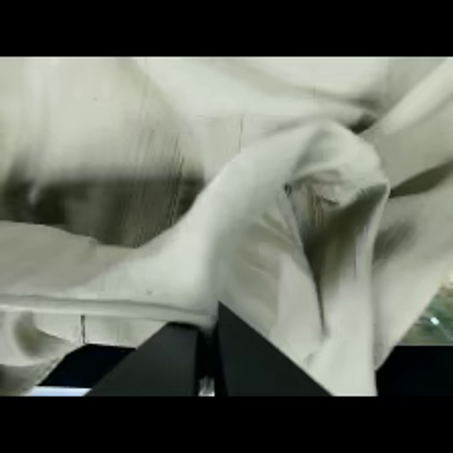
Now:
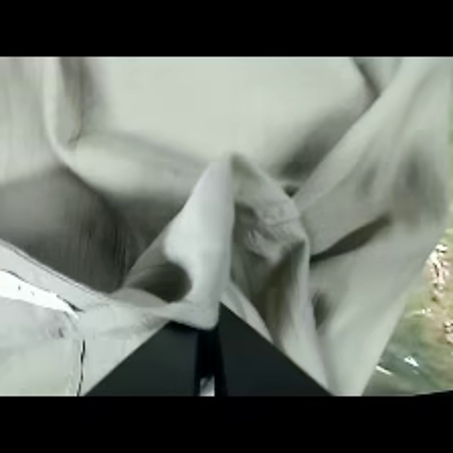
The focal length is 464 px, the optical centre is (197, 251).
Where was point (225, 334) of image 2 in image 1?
on the gripper
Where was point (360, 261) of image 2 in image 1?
[427, 204]
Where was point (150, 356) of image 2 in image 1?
on the gripper
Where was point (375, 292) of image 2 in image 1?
[436, 237]
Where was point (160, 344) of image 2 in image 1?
on the gripper
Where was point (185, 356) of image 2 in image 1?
on the gripper
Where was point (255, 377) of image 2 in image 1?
on the gripper
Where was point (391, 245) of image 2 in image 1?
out of view
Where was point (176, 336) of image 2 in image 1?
on the gripper
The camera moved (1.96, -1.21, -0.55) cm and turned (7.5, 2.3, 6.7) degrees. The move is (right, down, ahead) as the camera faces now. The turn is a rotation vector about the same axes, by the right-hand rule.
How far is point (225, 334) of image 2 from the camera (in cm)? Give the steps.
Match in image 1: it moves with the camera, so can't triangulate
Depth by eye: about 13.2 cm
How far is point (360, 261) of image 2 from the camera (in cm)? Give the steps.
Match in image 1: (427, 204)
Lens distortion: small
With the camera's turn undone = (427, 204) rotated by (-7.5, -2.3, -6.7) degrees = (399, 240)
Shift in x = 399 - 360 = 39 px
Pixels from centre = 399 - 197 = 202 px
Depth = (focal length * move right - pixels from centre * move ahead) / shift = (464 * 1.96 - 202 * (-0.55)) / 39 = (909.44 - (-111.1)) / 39 = 1020.54 / 39 = 26.2 cm
